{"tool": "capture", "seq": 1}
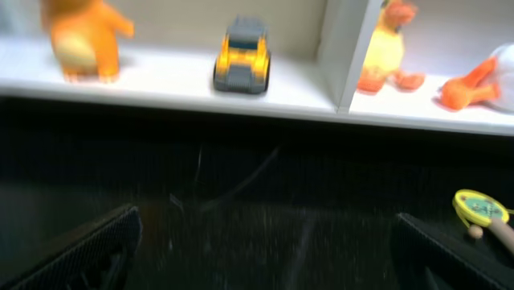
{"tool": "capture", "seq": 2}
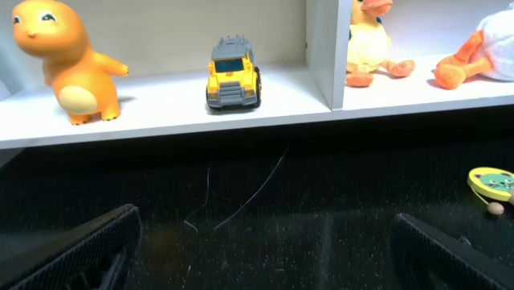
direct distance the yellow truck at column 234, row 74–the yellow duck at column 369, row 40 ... 7.4 inches
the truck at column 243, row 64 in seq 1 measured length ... 3.8 inches
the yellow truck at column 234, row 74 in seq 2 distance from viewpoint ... 12.2 inches
